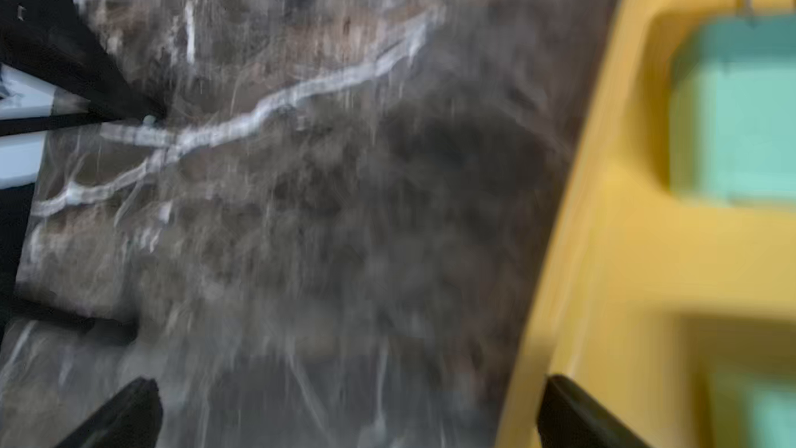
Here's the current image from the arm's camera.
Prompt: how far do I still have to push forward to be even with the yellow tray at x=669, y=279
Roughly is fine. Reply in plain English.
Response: In the gripper's forward direction, the gap from the tips to the yellow tray at x=669, y=279 measures 3 cm.

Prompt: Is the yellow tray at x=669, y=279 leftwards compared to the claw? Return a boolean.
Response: false

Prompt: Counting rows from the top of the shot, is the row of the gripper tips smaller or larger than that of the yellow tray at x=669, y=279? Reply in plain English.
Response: The row number is larger for the gripper tips.

